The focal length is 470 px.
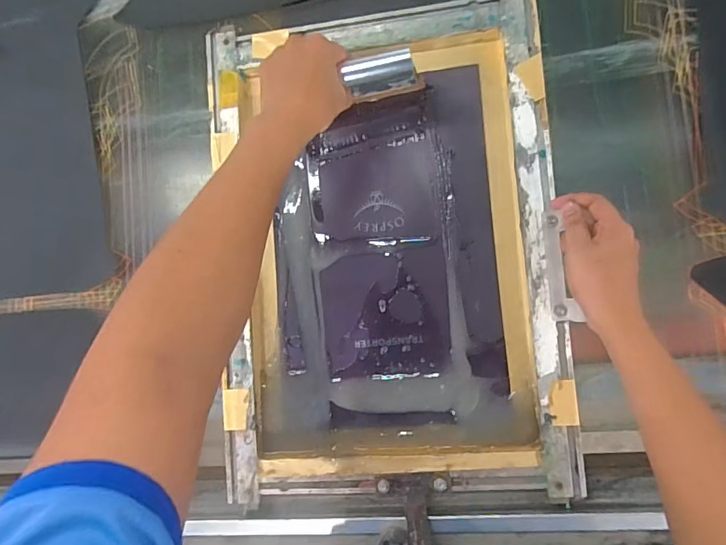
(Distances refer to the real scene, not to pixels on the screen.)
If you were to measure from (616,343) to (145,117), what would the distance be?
607 millimetres

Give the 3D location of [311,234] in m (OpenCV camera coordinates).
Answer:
(-0.061, -0.048, 0.567)

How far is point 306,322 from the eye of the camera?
0.574 metres

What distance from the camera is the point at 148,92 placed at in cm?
61.3

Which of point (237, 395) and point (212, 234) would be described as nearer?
point (212, 234)

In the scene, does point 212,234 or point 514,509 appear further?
point 514,509

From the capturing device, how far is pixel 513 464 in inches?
19.88

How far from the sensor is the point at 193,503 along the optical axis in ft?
1.916

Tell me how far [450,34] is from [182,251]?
40.6 centimetres

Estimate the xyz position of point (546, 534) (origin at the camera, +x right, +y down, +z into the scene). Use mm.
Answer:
(200, 284, 515)

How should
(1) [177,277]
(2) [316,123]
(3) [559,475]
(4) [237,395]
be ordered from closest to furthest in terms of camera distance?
(1) [177,277] < (2) [316,123] < (3) [559,475] < (4) [237,395]

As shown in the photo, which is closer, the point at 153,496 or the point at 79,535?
the point at 79,535

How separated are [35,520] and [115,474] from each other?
29 mm

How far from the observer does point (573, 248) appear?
0.434 meters

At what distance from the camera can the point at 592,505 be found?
0.511m

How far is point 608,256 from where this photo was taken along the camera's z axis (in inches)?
16.36

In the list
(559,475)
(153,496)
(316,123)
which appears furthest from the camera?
(559,475)

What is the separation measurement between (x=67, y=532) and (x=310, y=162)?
45.0 centimetres

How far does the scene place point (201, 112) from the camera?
23.66 inches

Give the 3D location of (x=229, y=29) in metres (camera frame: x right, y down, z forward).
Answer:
(-0.165, -0.302, 0.570)

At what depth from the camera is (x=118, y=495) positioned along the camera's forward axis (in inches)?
7.96

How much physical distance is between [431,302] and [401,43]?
30.5 cm

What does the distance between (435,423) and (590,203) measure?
0.294 m
